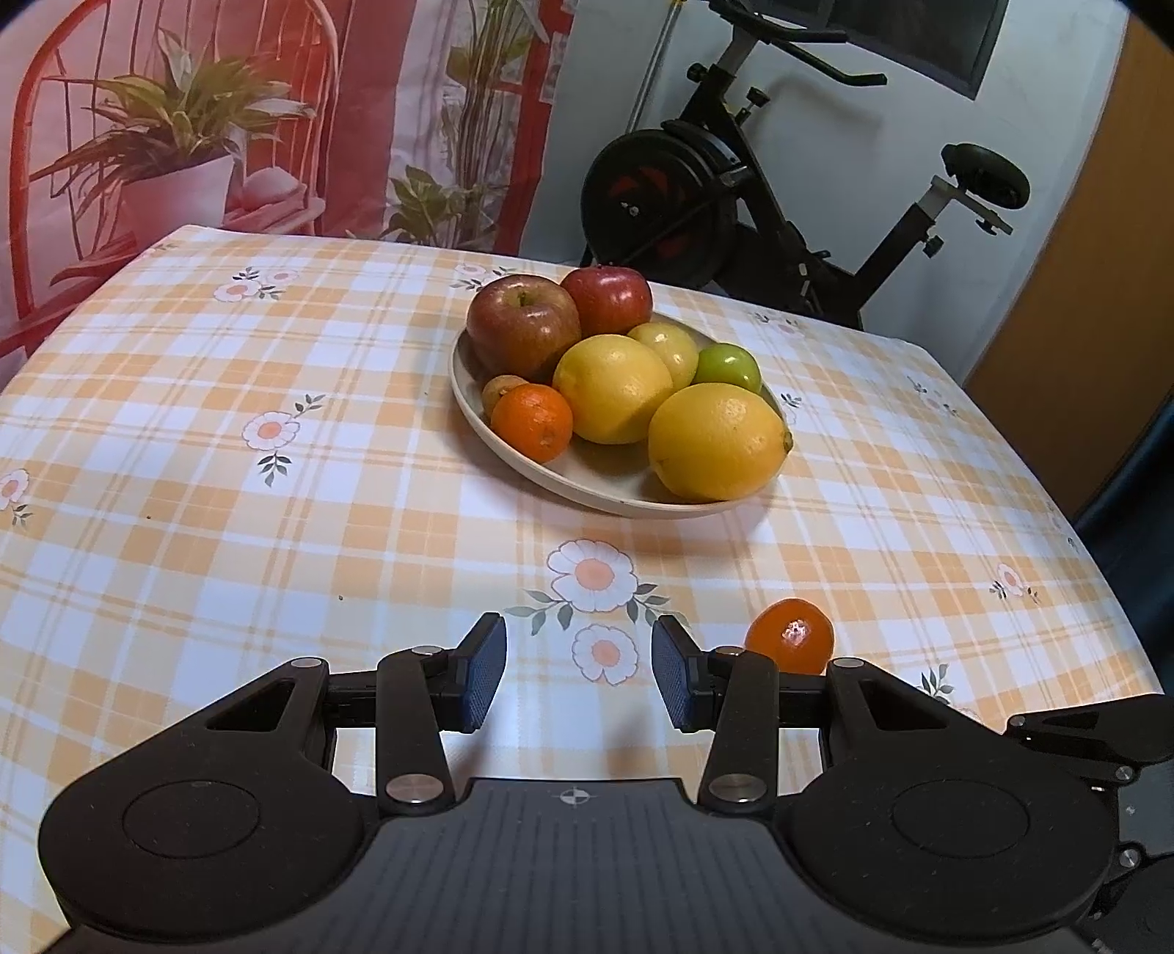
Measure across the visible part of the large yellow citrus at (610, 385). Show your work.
True size ~ 5.6 cm
Endpoints: (580, 437), (636, 341)
Apparent size = sqrt((636 - 580)**2 + (437 - 341)**2) = 111 px
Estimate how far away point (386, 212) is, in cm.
71.1
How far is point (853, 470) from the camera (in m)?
0.341
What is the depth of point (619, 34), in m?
1.127
